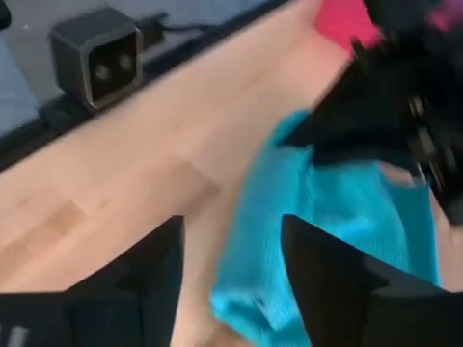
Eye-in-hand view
Measured against the claw, the teal microfiber towel at (373, 212) lies right.
In the pointing direction, the distance still to close between the jaws and the teal microfiber towel at (373, 212) is 8.1cm.
